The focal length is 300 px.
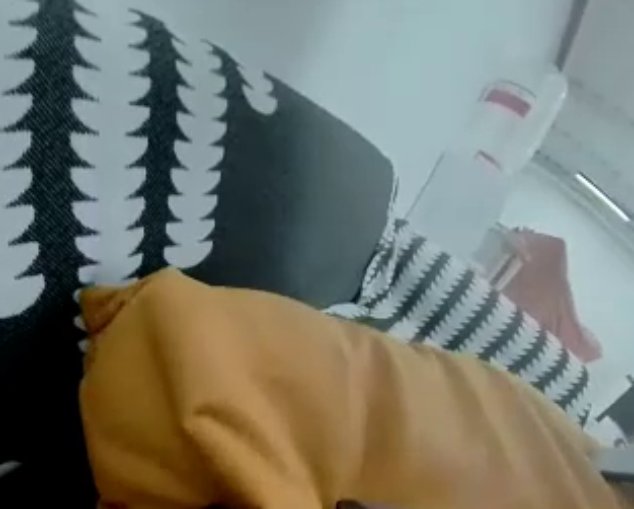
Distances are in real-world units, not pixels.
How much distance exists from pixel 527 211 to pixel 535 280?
4167 mm

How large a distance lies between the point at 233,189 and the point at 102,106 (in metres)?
0.118

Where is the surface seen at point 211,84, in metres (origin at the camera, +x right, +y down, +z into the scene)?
(-0.068, -0.121, 0.206)

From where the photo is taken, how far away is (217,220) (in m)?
0.240

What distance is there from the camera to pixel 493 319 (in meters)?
0.601

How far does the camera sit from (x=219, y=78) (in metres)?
0.211

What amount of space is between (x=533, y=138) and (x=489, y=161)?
214 mm

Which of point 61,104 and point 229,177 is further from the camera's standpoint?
point 229,177

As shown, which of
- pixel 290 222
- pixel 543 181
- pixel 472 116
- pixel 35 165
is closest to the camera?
pixel 35 165

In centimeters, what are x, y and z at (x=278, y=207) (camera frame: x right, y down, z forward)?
(-3.7, -4.6, 30.6)

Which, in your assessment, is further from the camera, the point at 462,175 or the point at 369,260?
the point at 462,175

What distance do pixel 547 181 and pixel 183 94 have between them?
19.862ft

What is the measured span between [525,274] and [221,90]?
1.828m

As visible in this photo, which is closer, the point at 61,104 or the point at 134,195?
the point at 61,104

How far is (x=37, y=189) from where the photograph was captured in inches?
4.80

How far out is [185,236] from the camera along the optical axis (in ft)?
0.705

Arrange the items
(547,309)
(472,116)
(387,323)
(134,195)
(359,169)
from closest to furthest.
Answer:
(134,195)
(359,169)
(387,323)
(472,116)
(547,309)

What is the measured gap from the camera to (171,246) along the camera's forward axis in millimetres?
206

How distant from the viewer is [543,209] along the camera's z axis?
4.750 metres

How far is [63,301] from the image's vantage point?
14.2cm

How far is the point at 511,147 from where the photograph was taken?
42.99 inches

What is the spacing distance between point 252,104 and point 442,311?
0.562 meters

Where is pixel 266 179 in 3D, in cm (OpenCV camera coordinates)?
(-4.4, -6.8, 28.0)
